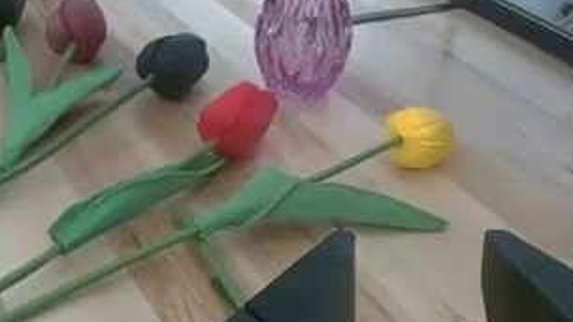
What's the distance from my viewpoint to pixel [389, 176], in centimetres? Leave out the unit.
32.9
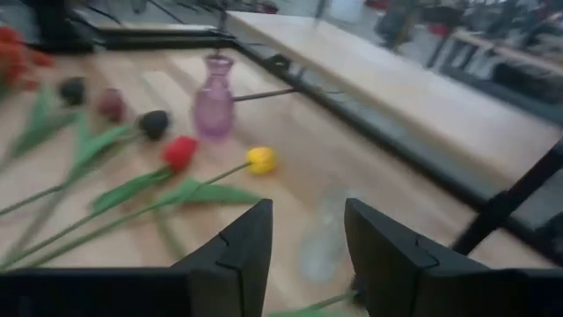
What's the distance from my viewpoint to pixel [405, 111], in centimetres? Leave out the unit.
25.6
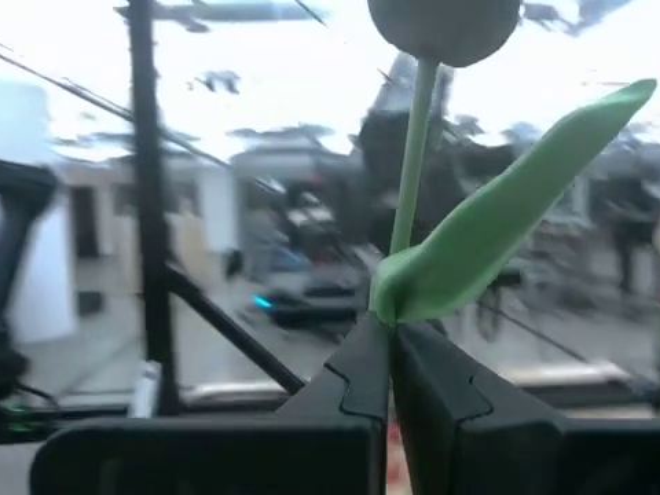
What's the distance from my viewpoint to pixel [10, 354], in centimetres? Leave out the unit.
62.1
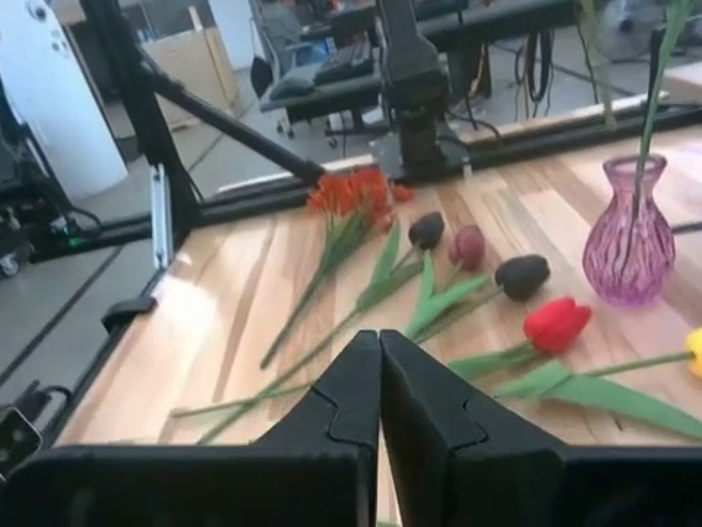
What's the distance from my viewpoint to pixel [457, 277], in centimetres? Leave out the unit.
45.5
